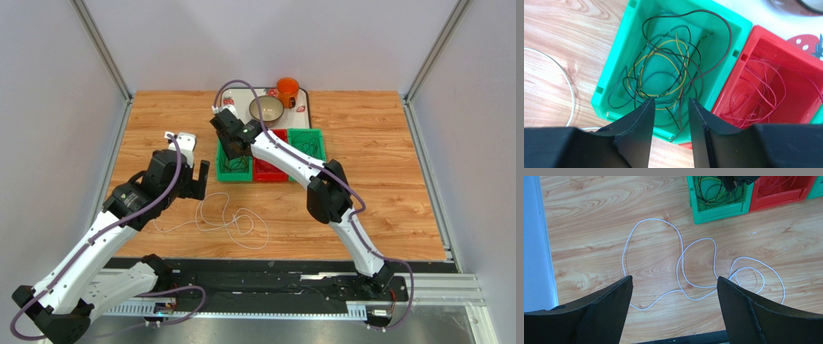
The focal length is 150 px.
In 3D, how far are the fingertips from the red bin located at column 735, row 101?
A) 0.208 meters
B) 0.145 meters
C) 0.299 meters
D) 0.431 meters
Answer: B
